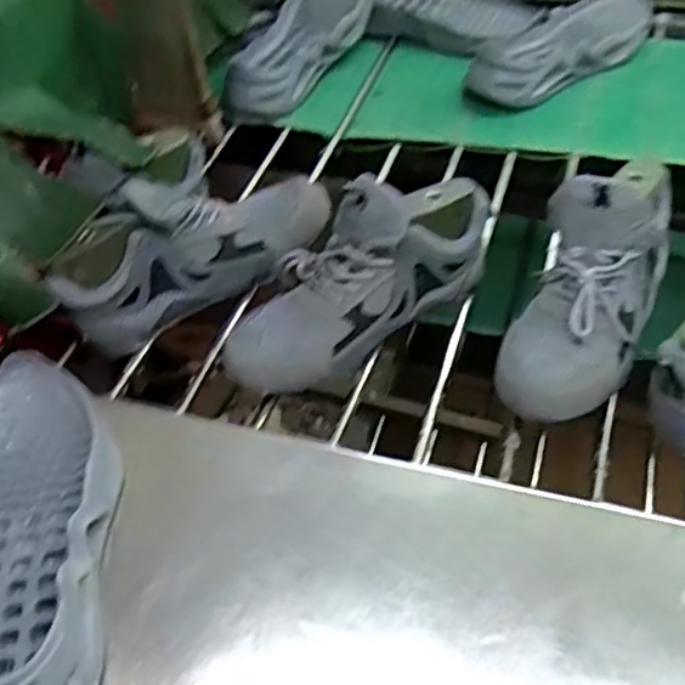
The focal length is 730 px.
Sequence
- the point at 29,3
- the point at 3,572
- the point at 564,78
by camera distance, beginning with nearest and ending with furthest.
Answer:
the point at 3,572, the point at 29,3, the point at 564,78

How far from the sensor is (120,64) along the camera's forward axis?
2.580ft

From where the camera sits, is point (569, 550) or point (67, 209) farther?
point (67, 209)

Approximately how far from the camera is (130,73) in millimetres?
804

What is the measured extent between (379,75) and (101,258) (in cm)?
53.4

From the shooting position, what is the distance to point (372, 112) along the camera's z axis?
0.938 meters

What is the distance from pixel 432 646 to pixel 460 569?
58 mm

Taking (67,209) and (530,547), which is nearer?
(530,547)

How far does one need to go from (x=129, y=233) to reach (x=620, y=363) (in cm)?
41.9

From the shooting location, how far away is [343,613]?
1.530 feet

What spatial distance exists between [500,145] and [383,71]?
0.237 m

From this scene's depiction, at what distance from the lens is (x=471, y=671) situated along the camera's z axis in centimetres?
43.4

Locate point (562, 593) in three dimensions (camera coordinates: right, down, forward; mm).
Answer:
(143, 162, 462)

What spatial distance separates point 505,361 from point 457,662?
240 mm

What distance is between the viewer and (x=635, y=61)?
0.970m

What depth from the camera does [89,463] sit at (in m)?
0.523

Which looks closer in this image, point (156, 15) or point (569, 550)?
point (569, 550)

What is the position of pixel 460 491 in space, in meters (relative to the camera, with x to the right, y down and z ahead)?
(0.085, 0.107, 0.519)

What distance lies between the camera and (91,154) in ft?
2.247

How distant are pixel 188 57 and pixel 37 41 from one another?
15.8 cm

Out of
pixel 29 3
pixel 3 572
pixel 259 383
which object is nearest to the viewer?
pixel 3 572

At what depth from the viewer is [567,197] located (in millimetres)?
587

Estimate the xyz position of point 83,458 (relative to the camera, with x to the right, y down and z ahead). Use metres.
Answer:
(-0.191, 0.086, 0.535)
